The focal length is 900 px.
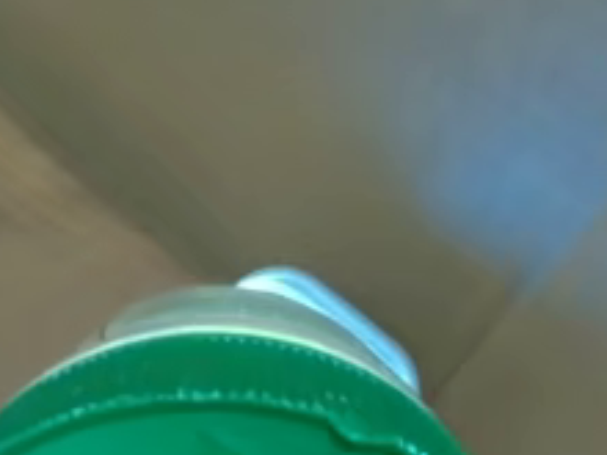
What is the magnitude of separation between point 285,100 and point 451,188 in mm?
86

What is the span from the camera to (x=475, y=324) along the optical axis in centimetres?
40.0

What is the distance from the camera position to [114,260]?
47.0 cm

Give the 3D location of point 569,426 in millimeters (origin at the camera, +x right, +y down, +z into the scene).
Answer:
(113, 85, 397)

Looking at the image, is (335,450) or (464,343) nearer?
(335,450)

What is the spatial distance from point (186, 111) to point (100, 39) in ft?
0.214

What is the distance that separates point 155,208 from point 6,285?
0.094 meters

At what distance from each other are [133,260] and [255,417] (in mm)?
412

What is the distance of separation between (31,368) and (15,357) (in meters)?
0.010

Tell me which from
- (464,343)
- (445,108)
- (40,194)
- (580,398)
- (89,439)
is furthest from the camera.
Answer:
(40,194)

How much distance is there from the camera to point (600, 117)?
1.014 ft

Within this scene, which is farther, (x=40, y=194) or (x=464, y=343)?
(x=40, y=194)

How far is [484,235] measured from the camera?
0.370m

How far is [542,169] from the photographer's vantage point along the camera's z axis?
0.335 metres

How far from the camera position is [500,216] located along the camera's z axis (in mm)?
360

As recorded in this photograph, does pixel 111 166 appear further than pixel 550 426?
Yes

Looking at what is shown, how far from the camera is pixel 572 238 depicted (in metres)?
0.343

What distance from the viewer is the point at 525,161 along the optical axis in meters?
0.337

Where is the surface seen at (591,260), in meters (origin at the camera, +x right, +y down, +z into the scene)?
(0.107, 0.012, 0.343)

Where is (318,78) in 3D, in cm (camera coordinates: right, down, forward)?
(0.6, -6.4, 38.3)

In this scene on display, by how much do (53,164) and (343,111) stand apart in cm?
20.0

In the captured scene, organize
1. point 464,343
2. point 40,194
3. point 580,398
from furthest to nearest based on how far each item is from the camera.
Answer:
point 40,194 → point 464,343 → point 580,398

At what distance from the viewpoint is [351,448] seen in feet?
0.234
